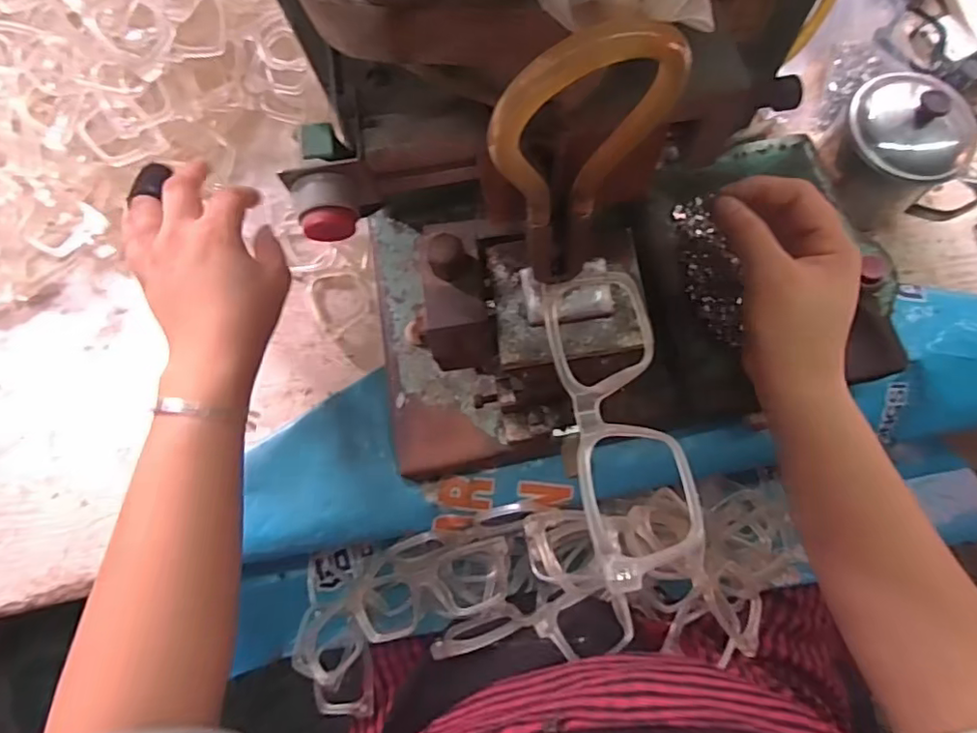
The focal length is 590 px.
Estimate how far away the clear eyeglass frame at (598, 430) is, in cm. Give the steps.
Edge pixels: (600, 262), (674, 577)
True size: about 14.2 cm
Size in pixels = sqrt((674 - 600)^2 + (577 - 262)^2) = 324 px
Distance from the camera = focal length * true size / size in pixels = 590 * 14.2 / 324 = 25.9 cm
